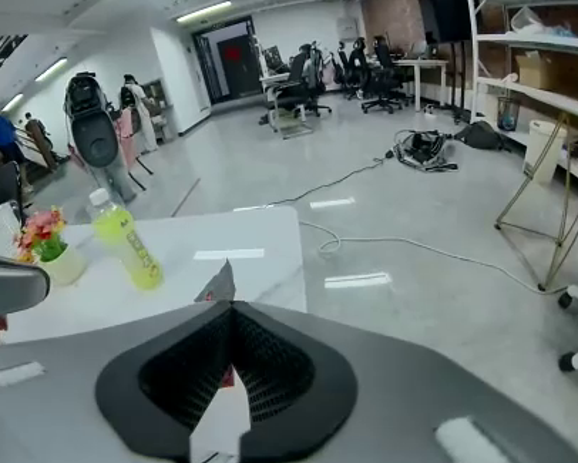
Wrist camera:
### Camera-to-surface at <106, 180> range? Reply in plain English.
Roughly 144 centimetres from the viewpoint.

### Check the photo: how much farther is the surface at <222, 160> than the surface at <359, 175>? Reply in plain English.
I'd say 63 centimetres.

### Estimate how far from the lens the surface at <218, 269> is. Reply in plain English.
I'd estimate 42 centimetres.

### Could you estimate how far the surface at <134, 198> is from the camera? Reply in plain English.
Approximately 172 centimetres.

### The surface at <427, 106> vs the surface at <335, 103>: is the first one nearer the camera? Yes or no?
Yes.

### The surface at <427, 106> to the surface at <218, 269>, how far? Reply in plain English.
Straight line: 369 centimetres.

